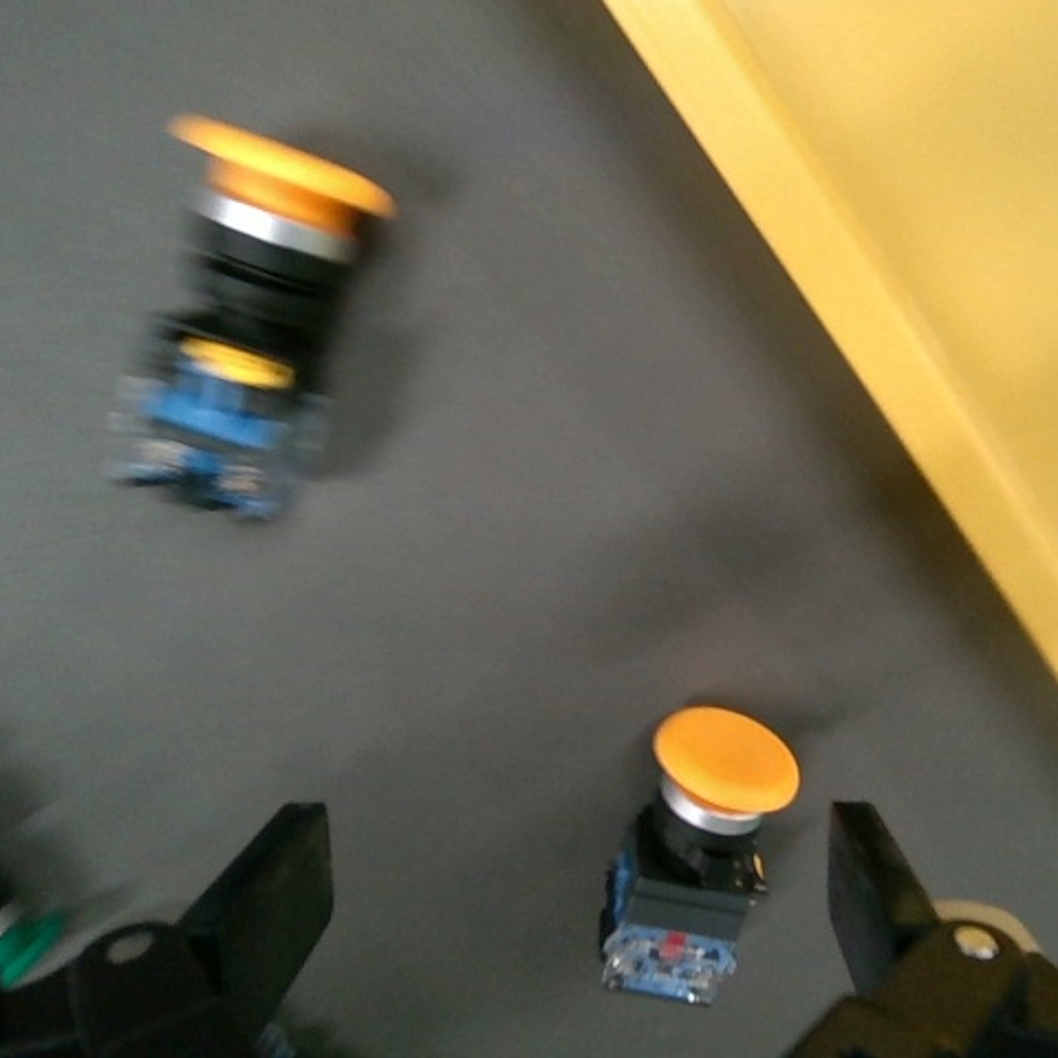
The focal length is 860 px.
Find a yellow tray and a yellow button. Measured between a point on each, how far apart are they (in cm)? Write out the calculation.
Yellow tray: at (1041, 210), depth ≈ 20.1 cm
Yellow button: at (717, 754), depth ≈ 21.7 cm
Offset across the image ≈ 15.3 cm
Depth offset = 21.7 - 20.1 = 1.6 cm
Distance = √(offset across the image² + depth offset²) = √(15.3² + 1.6²) = 15.4 cm
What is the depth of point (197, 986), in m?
0.094
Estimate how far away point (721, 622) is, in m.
0.230
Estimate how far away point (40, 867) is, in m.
0.240
